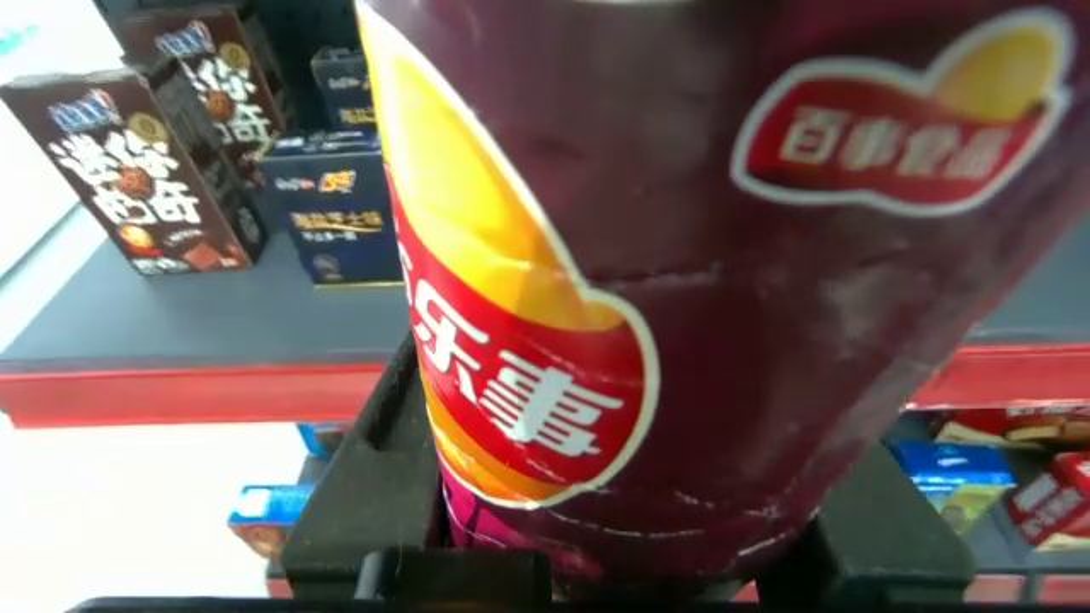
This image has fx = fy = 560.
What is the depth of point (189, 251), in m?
0.42
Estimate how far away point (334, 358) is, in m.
0.37
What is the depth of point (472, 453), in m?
0.07
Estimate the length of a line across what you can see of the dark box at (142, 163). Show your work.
Physical span ≈ 10.7 cm
Edges: (87, 207), (205, 114)
Span in the image = sqrt((205 - 87)^2 + (207 - 114)^2) = 150 px
